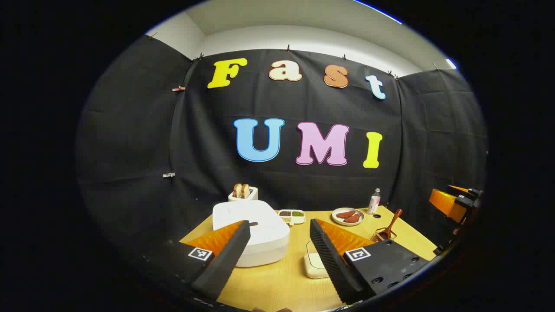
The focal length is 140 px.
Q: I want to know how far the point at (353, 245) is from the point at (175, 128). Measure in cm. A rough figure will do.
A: approx. 115cm
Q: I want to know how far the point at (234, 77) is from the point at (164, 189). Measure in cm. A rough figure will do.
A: approx. 106cm
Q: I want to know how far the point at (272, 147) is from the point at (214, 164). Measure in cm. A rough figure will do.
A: approx. 41cm
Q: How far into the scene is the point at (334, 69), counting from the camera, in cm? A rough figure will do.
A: approx. 79cm
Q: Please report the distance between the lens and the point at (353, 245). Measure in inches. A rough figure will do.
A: approx. 3in
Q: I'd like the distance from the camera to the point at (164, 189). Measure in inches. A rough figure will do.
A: approx. 28in
